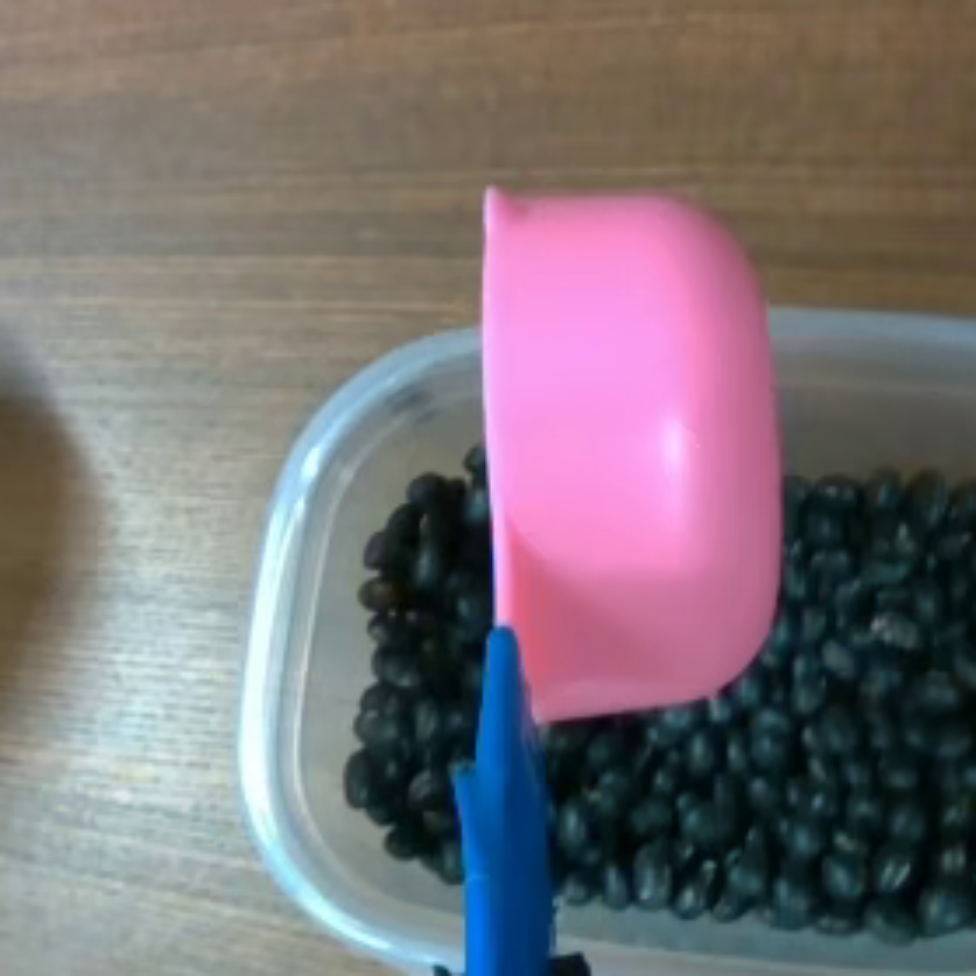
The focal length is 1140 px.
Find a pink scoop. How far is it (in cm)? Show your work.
Location: (627, 337)
Endpoints: (491, 456), (778, 442)
Span in the image = √((778 − 491)² + (456 − 442)²) = 287 px
Real span ≈ 3.3 cm
Depth = focal length × real span ÷ span in the image = 1140 × 3.3 ÷ 287 = 13.1 cm
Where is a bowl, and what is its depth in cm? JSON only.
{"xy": [914, 390], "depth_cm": 19.4}
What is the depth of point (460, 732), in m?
0.224
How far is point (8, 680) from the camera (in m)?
0.306
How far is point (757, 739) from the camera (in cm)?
22.9
